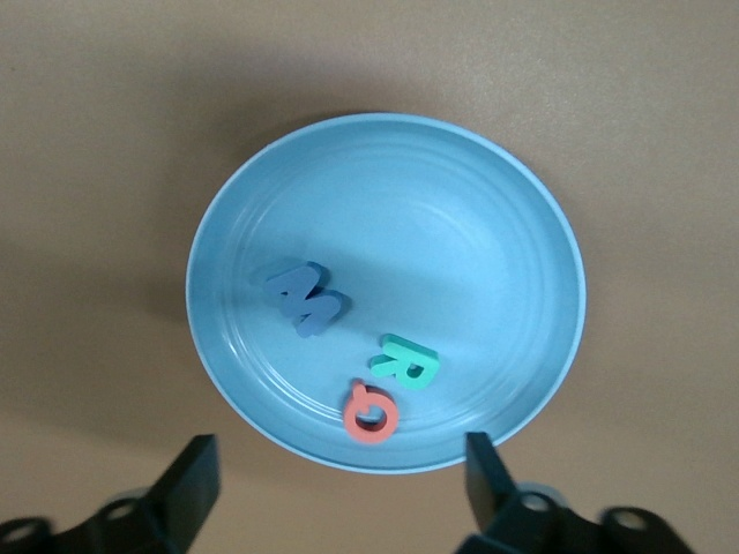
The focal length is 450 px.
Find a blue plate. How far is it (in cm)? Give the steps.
Position in the image: (485, 221)
Edges: (186, 293), (586, 293)
Size in pixels = 586 - 186 = 400 px
True size ~ 19.2 cm
Depth = focal length * true size / size in pixels = 450 * 19.2 / 400 = 21.6 cm
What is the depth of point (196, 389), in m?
0.273
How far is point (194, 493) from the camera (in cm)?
12.9
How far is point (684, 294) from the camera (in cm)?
23.2
